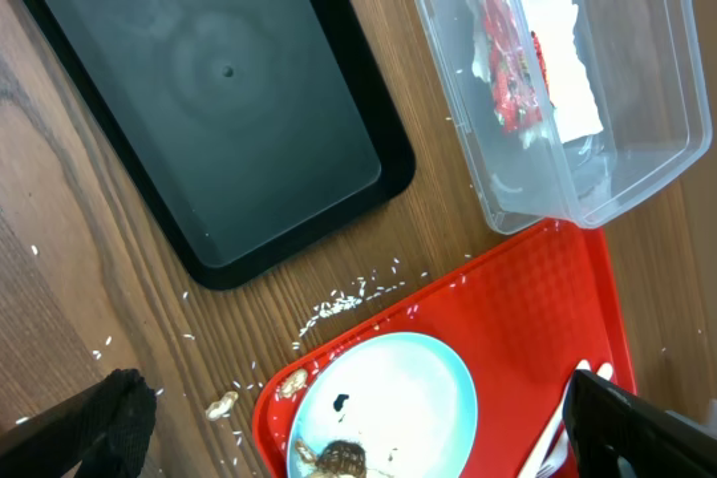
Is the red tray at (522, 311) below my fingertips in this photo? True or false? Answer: false
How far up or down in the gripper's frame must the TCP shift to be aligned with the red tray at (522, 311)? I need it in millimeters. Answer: 192 millimeters down
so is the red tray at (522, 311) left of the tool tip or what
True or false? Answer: false
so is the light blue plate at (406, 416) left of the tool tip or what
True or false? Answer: false
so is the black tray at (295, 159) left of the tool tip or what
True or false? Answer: true
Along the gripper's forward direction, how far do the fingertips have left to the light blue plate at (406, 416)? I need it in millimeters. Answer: ~211 millimeters
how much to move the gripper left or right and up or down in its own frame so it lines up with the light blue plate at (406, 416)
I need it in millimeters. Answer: 44 millimeters right and 245 millimeters down
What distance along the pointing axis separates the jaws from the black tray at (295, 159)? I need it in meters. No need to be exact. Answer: ~0.26 meters
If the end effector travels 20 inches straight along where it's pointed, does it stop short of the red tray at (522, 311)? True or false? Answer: false
